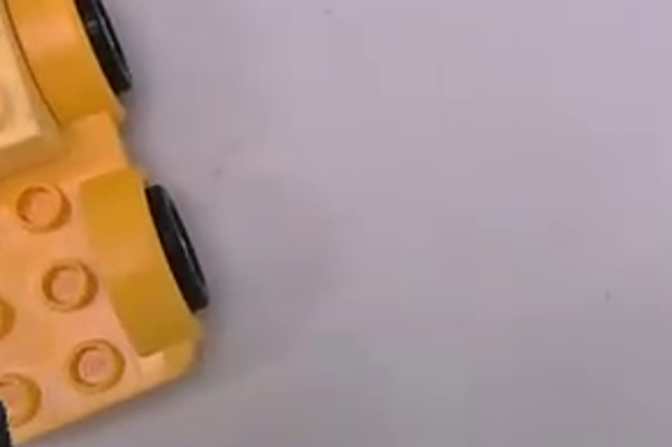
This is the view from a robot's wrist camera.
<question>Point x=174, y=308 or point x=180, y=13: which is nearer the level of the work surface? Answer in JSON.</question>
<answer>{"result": "point x=180, y=13"}</answer>
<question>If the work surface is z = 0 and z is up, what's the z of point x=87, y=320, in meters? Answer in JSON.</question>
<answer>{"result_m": 0.020}</answer>
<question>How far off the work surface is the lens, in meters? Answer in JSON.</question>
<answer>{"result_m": 0.201}</answer>
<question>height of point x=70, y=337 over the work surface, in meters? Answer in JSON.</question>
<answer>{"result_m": 0.020}</answer>
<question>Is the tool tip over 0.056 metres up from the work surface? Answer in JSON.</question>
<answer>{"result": true}</answer>
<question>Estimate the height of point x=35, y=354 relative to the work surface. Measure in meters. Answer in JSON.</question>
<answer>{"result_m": 0.020}</answer>
